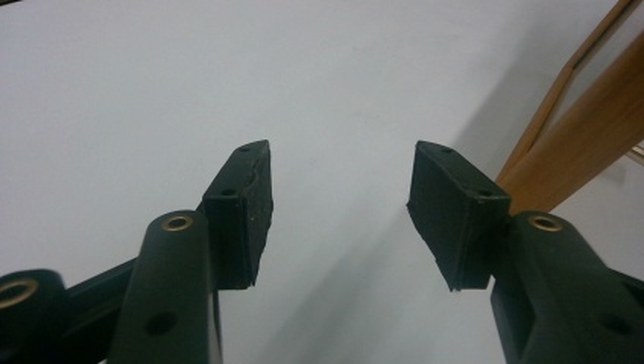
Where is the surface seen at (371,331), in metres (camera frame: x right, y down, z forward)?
(0.019, 0.056, 0.122)

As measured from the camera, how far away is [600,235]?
15.8 centimetres

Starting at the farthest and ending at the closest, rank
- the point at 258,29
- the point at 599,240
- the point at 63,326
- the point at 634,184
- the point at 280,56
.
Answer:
the point at 258,29 > the point at 280,56 > the point at 634,184 > the point at 599,240 > the point at 63,326

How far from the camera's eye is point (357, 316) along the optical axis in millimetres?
126

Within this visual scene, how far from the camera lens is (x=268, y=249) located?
5.60 inches

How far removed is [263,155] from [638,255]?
0.178m

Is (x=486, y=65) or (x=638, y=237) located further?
(x=486, y=65)

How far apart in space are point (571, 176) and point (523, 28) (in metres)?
0.263

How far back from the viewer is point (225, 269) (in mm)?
80

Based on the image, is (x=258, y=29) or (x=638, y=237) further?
(x=258, y=29)

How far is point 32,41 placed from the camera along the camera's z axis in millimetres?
247

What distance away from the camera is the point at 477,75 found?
0.820ft

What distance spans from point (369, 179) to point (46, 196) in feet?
0.512

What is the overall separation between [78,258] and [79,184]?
43 mm

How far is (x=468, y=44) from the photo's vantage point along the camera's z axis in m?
0.282

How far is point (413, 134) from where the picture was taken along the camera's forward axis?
0.199 meters

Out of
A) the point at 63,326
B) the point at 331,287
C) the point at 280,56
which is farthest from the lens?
the point at 280,56

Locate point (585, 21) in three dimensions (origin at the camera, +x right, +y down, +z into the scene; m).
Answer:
(0.270, -0.162, 0.332)

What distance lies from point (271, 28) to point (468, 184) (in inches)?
10.02

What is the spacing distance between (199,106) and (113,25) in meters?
0.146

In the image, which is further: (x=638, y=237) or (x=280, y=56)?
(x=280, y=56)

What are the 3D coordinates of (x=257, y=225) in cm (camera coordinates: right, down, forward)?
(-1.7, 1.2, 8.7)

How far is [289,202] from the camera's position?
0.159 meters
